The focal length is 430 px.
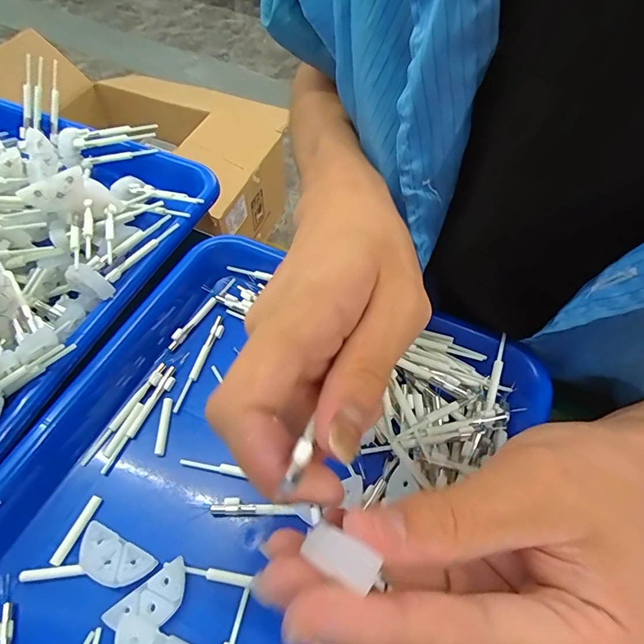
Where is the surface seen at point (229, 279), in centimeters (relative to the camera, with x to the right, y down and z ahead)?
(-6.8, -3.1, 31.4)

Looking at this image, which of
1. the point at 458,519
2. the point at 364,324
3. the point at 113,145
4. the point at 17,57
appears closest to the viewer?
the point at 458,519

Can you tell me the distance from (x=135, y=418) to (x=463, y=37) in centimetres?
24.8

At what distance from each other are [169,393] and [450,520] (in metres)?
0.19

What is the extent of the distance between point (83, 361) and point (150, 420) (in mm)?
51

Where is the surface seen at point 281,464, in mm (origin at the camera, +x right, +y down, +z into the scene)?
(-12, 43, 130)

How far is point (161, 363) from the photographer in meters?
0.27

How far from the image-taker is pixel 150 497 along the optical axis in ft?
0.76

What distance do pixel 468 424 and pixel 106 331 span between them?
0.22 metres

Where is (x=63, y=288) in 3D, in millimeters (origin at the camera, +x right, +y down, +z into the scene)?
(-168, -22, 280)

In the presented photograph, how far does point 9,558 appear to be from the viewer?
0.21m

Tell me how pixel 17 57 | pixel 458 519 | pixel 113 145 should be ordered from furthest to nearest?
pixel 17 57, pixel 113 145, pixel 458 519

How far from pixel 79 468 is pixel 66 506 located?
19mm

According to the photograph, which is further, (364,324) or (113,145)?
(113,145)

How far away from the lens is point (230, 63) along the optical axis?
1.79 m

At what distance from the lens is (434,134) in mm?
194

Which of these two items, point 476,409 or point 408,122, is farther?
point 476,409

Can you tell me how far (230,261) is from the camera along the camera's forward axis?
0.31 metres

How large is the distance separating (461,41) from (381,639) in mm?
196

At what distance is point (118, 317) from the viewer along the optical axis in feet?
0.87

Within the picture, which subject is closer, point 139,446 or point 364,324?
point 364,324

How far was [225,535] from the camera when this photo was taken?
224 millimetres

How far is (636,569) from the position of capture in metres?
0.12
